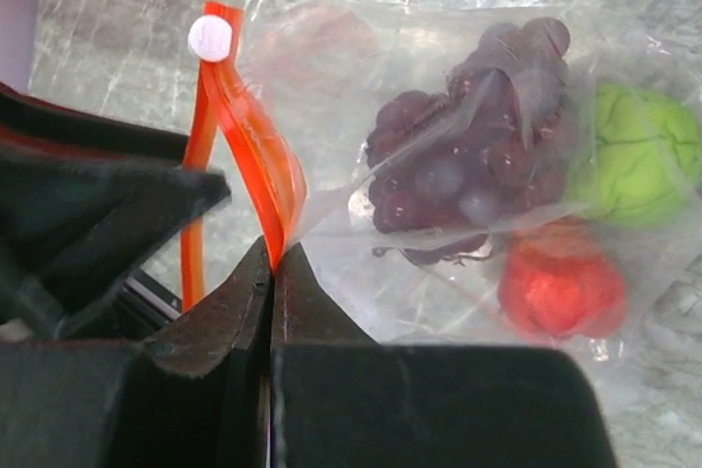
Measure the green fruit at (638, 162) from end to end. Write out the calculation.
Physical size ≈ 6.8 cm
Edges: (618, 222), (662, 95)
Apparent size = √((662 − 618)² + (222 − 95)²) = 134 px
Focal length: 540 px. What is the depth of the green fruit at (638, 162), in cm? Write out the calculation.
Depth = focal length × physical size / apparent size = 540 × 6.8 / 134 = 27.4 cm
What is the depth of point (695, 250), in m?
0.274
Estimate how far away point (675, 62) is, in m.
0.277
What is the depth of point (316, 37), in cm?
41.4
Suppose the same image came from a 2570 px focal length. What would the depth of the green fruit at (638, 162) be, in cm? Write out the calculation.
Depth = focal length × physical size / apparent size = 2570 × 6.8 / 134 = 130.4 cm
